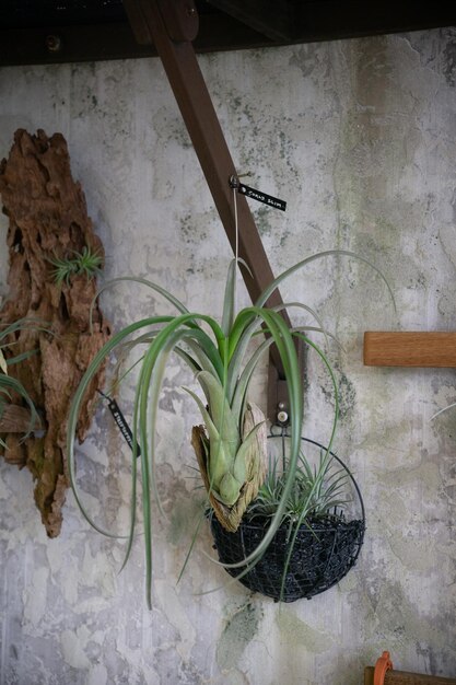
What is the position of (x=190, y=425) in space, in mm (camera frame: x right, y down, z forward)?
(-106, 235, 2508)

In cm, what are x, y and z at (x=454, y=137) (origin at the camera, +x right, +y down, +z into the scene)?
(58, -52, 224)

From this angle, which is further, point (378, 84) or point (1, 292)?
point (1, 292)

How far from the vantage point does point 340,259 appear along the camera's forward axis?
235 centimetres

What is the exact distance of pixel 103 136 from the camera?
262 cm

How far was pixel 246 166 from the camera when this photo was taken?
2.45 m

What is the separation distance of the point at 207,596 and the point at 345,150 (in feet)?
4.20

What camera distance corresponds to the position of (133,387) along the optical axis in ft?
8.41

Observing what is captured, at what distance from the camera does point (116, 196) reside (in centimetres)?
260

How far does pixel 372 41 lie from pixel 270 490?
1201 mm

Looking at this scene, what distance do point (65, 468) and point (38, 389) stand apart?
0.24 metres

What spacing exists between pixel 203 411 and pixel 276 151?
0.93 meters

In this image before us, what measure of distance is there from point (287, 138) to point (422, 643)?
4.52 feet

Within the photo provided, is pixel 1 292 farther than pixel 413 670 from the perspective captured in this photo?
Yes

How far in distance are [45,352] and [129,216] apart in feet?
1.55

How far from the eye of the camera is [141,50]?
251 centimetres

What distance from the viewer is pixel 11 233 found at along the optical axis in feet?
8.39

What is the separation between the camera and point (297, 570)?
6.83 ft

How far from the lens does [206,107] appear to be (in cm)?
198

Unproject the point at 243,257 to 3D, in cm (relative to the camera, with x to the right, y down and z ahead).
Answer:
(4, -21, 215)
